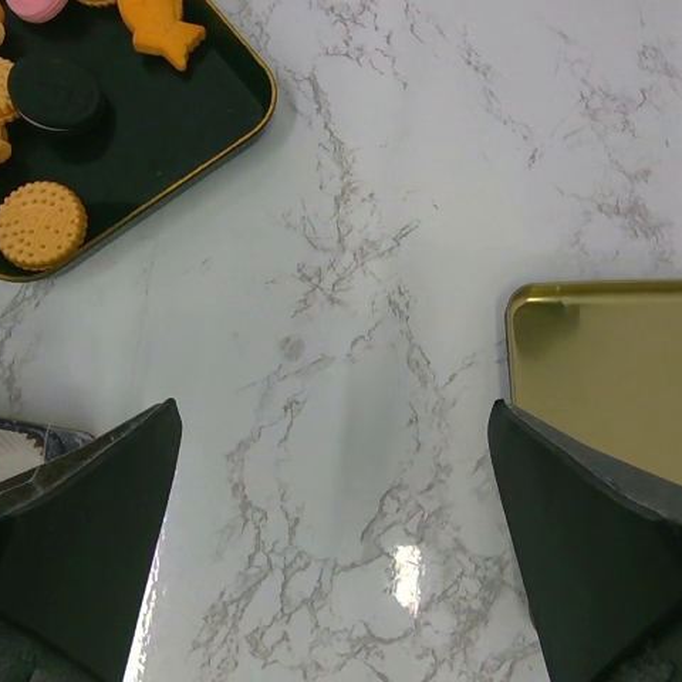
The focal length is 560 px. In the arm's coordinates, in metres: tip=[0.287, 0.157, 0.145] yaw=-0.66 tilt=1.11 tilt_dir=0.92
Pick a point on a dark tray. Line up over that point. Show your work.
Dark tray: pixel (172, 124)
Going straight down, the gripper lands at: (339, 448)
Offset right in the picture ≈ -0.093 m
Offset up in the picture ≈ 0.181 m
Picture right, in the arm's axes = (cos(yaw), sin(yaw)) = (cos(-0.66), sin(-0.66)) = (0.790, -0.613)
Picture up, in the arm's axes = (-sin(yaw), cos(yaw)) = (0.613, 0.790)
Move = offset right × picture right + offset up × picture up = -0.093 × (0.790, -0.613) + 0.181 × (0.613, 0.790) = (0.037, 0.200) m
Goal = tip + move = (0.287, 0.157) + (0.037, 0.200) = (0.324, 0.357) m
Distance to move = √(0.037² + 0.200²) = 0.203 m
Already lined up (within 0.02 m)? 0.203 ≥ 0.02, so no
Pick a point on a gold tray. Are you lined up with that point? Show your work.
Gold tray: pixel (668, 375)
Going straight down, the gripper lands at: (339, 448)
Offset right in the picture ≈ 0.170 m
Offset up in the picture ≈ 0.036 m
Picture right, in the arm's axes = (cos(yaw), sin(yaw)) = (cos(-0.66), sin(-0.66)) = (0.790, -0.613)
Picture up, in the arm's axes = (-sin(yaw), cos(yaw)) = (0.613, 0.790)
Move = offset right × picture right + offset up × picture up = 0.170 × (0.790, -0.613) + 0.036 × (0.613, 0.790) = (0.156, -0.076) m
Goal = tip + move = (0.287, 0.157) + (0.156, -0.076) = (0.443, 0.081) m
Distance to move = √(0.156² + (-0.076)²) = 0.174 m
Lined up (within 0.02 m)? 0.174 ≥ 0.02, so no
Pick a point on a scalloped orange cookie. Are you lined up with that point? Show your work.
Scalloped orange cookie: pixel (43, 220)
Going straight down, the gripper lands at: (339, 448)
Offset right in the picture ≈ -0.155 m
Offset up in the picture ≈ 0.116 m
Picture right, in the arm's axes = (cos(yaw), sin(yaw)) = (cos(-0.66), sin(-0.66)) = (0.790, -0.613)
Picture up, in the arm's axes = (-sin(yaw), cos(yaw)) = (0.613, 0.790)
Move = offset right × picture right + offset up × picture up = -0.155 × (0.790, -0.613) + 0.116 × (0.613, 0.790) = (-0.051, 0.187) m
Goal = tip + move = (0.287, 0.157) + (-0.051, 0.187) = (0.236, 0.344) m
Distance to move = √((-0.051)² + 0.187²) = 0.194 m
Lined up (within 0.02 m)? 0.194 ≥ 0.02, so no
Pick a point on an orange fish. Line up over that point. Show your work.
Orange fish: pixel (157, 27)
Going straight down, the gripper lands at: (339, 448)
Offset right in the picture ≈ -0.102 m
Offset up in the picture ≈ 0.232 m
Picture right, in the arm's axes = (cos(yaw), sin(yaw)) = (cos(-0.66), sin(-0.66)) = (0.790, -0.613)
Picture up, in the arm's axes = (-sin(yaw), cos(yaw)) = (0.613, 0.790)
Move = offset right × picture right + offset up × picture up = -0.102 × (0.790, -0.613) + 0.232 × (0.613, 0.790) = (0.062, 0.246) m
Goal = tip + move = (0.287, 0.157) + (0.062, 0.246) = (0.349, 0.403) m
Distance to move = √(0.062² + 0.246²) = 0.254 m
Already lined up (within 0.02 m)? 0.254 ≥ 0.02, so no
